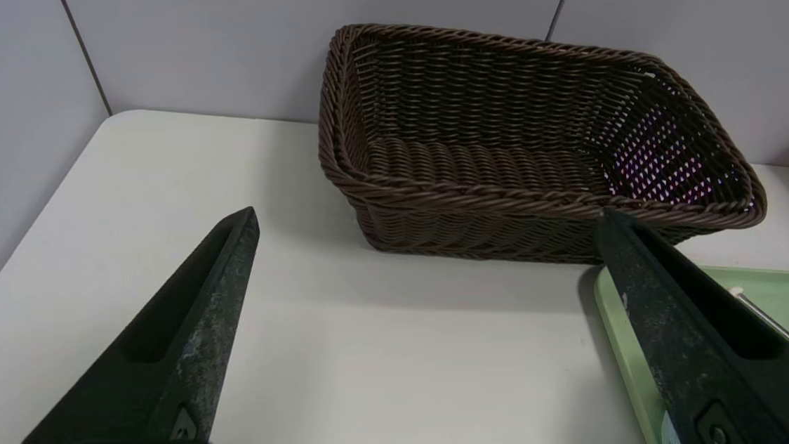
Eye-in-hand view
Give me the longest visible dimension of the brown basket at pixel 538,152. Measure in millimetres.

294 mm

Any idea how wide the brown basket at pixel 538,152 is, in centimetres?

18.9 cm

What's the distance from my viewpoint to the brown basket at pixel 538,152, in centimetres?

43.9 cm

